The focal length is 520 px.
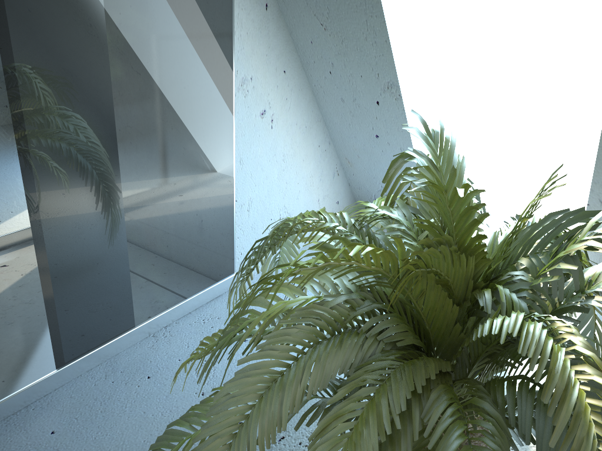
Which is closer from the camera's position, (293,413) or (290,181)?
(293,413)

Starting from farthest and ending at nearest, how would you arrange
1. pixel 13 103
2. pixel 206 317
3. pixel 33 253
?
1. pixel 206 317
2. pixel 33 253
3. pixel 13 103

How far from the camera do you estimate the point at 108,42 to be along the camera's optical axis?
1363 mm

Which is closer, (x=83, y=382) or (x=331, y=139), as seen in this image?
(x=83, y=382)

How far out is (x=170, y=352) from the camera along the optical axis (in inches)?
67.0

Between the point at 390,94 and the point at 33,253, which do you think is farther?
the point at 390,94

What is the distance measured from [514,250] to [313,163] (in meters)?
1.48

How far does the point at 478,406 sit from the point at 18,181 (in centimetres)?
114

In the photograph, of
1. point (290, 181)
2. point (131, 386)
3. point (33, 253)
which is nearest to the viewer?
point (33, 253)

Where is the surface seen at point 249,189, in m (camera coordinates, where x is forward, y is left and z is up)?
(2.01, 0.20, 0.14)

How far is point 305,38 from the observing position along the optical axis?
193cm

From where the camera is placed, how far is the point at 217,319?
1.89 metres

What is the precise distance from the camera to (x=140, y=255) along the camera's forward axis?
1.65m

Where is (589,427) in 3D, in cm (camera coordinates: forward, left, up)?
(60, -33, -23)

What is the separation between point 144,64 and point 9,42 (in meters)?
0.37

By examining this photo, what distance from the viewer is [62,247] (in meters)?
1.42

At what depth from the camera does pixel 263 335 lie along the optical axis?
1.05m

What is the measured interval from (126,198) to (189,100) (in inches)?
14.5

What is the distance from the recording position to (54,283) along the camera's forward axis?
1428 millimetres

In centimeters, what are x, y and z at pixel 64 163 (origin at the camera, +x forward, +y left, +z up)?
(136, 61, 16)

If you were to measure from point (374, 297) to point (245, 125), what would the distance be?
1.12m

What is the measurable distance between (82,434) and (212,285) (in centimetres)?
73

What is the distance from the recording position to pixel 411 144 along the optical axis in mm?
2125
